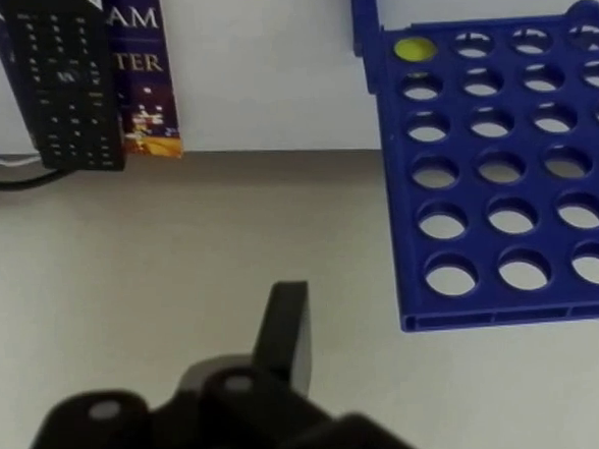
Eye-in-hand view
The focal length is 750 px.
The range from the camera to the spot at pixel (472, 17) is 502 mm.
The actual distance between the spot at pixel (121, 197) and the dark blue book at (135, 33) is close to 192 mm.
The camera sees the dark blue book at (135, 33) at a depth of 475 mm.
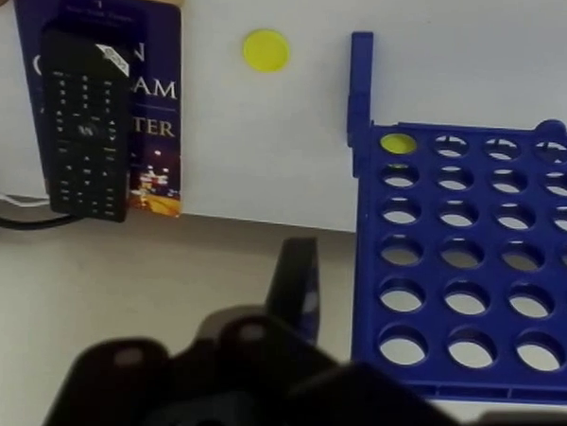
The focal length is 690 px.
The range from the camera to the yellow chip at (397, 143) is 464 mm.
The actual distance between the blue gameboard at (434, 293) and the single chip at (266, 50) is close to 222 mm.
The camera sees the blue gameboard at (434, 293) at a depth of 368 mm.
